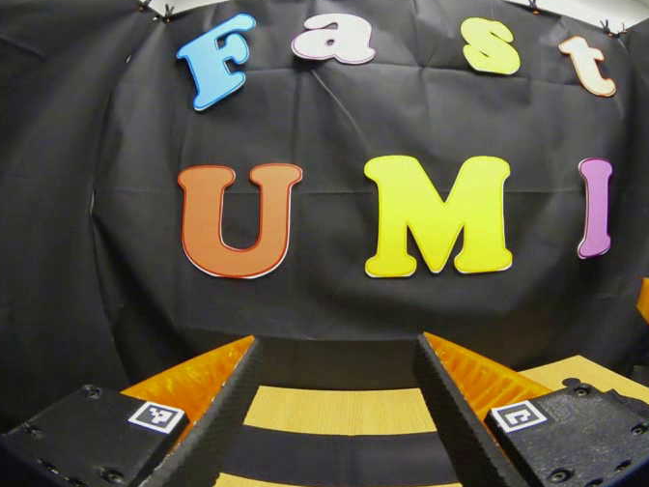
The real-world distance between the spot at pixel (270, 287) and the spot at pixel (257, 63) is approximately 66.0 centimetres.
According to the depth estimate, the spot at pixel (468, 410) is 7.7 centimetres from the camera.
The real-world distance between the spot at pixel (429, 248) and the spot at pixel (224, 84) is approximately 70.6 centimetres.
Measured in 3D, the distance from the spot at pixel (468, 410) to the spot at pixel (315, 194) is 62.1 centimetres.
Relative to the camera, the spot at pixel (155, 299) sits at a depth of 69.0 centimetres.
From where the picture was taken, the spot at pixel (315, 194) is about 66.7 centimetres away.
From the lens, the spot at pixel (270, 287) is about 67.3 centimetres away.
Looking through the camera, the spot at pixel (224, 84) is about 69.8 centimetres away.
